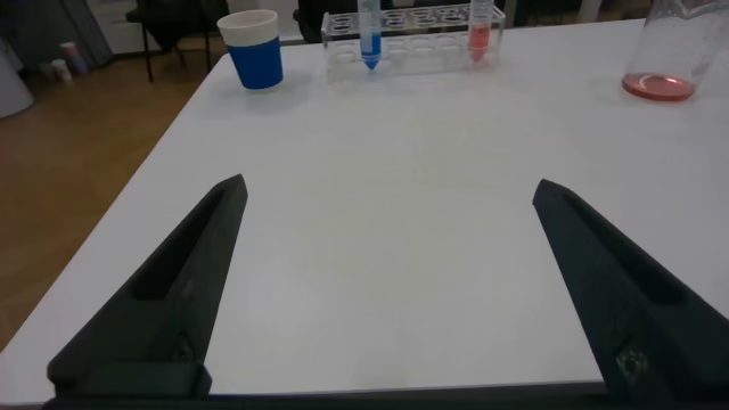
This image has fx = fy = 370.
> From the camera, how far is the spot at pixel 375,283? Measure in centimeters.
Approximately 26.8 centimeters
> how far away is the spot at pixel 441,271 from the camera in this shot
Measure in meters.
Approximately 0.272 meters
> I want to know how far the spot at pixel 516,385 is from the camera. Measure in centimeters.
Approximately 21.0 centimeters
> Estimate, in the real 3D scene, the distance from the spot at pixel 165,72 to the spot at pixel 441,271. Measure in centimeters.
Approximately 283.5 centimeters
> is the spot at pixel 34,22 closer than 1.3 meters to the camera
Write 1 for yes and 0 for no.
0
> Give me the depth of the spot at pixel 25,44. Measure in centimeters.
Approximately 253.1 centimeters
